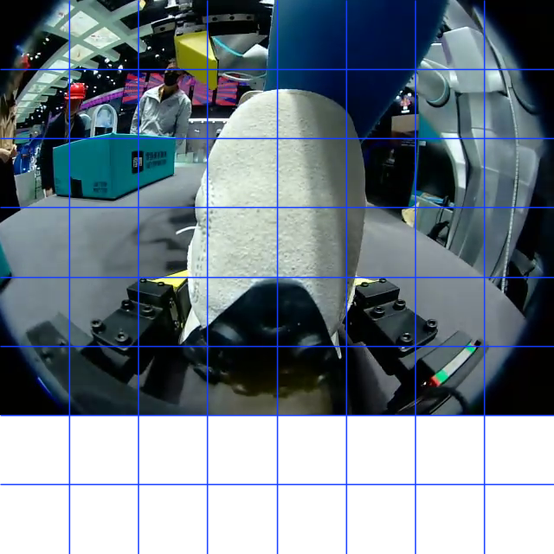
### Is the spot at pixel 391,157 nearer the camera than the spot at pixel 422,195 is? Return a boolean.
false

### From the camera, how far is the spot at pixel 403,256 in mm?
around 191 mm

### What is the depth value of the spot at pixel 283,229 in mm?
around 52 mm

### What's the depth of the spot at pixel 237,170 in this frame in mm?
around 55 mm

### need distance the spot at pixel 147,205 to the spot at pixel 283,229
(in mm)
around 333 mm

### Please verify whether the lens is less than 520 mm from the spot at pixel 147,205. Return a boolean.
true

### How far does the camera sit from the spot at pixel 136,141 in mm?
around 335 mm

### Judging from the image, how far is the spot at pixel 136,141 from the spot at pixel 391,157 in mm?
around 4747 mm

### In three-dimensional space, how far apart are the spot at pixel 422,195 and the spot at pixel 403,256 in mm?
around 1210 mm

